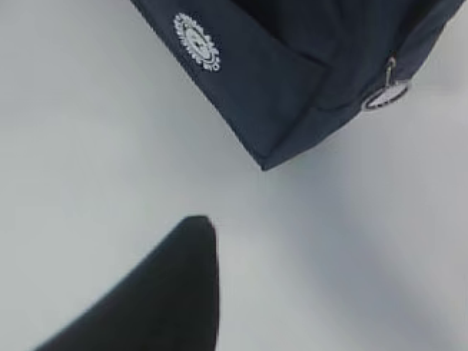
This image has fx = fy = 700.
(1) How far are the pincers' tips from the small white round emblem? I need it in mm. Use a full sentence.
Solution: The distance from the fingertips to the small white round emblem is 219 mm.
